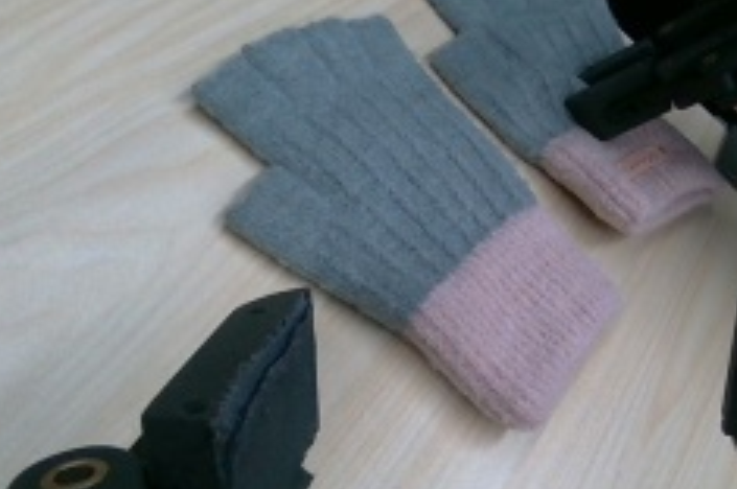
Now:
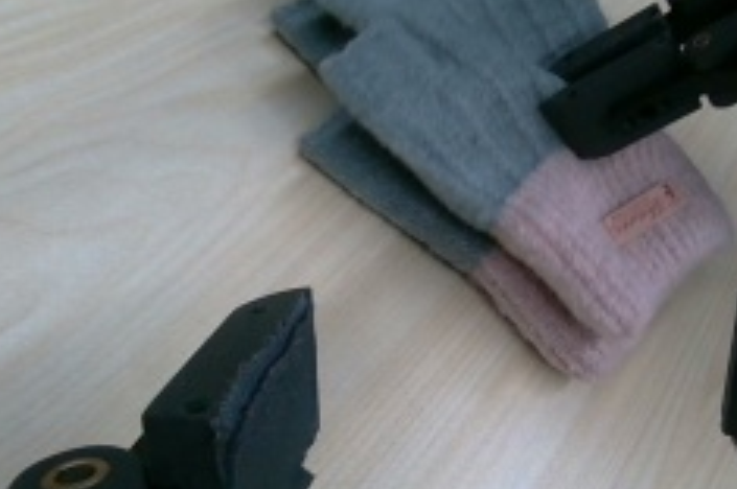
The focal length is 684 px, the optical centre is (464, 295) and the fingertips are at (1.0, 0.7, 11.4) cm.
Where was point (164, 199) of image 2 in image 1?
[89, 287]
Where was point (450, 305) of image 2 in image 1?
[384, 363]
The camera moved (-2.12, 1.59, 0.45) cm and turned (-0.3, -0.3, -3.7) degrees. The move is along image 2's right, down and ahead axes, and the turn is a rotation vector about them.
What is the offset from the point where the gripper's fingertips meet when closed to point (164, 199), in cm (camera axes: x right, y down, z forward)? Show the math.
Same point in image 1: (89, 287)
Lens distortion: small
Without the rotation = (89, 287) rotated by (0.3, 0.3, 3.7) degrees = (95, 259)
Parallax in x = 95 − 164 = -69 px
Pixels from centre = 95 − 464 = -369 px
Depth = (focal length × move right − pixels from centre × move ahead) / parallax = (684 × (-2.12) − (-369) × 0.45) / (-69) = (-1450.08 − (-166.05)) / (-69) = -1284.03 / (-69) = 18.6 cm
Right of the camera = (x − centre x) × depth / focal length = (164 − 464) × 18.6 / 684 = -8.2 cm
Down from the camera = (y − centre y) × depth / focal length = (199 − 295) × 18.6 / 684 = -2.6 cm
From the fingertips = (right, down, depth) − fingertips = (-8.2, -2.6, 18.6) − (1.0, 0.7, 11.4) = (-9.2, -3.3, 7.2) cm
Would the fingertips close on that exact spot? no
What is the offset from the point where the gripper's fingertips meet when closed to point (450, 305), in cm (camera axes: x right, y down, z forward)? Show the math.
Same point in image 1: (384, 363)
Lens distortion: small
Without the rotation = (384, 363) rotated by (0.3, 0.3, 3.7) degrees = (384, 354)
Parallax in x = 384 − 450 = -66 px
Pixels from centre = 384 − 464 = -80 px
Depth = (focal length × move right − pixels from centre × move ahead) / parallax = (684 × (-2.12) − (-80) × 0.45) / (-66) = (-1450.08 − (-36)) / (-66) = -1414.08 / (-66) = 21.4 cm
Right of the camera = (x − centre x) × depth / focal length = (450 − 464) × 21.4 / 684 = -0.4 cm
Down from the camera = (y − centre y) × depth / focal length = (305 − 295) × 21.4 / 684 = 0.3 cm
From the fingertips = (right, down, depth) − fingertips = (-0.4, 0.3, 21.4) − (1.0, 0.7, 11.4) = (-1.4, -0.4, 10.0) cm
Would the fingertips close on that exact spot? no
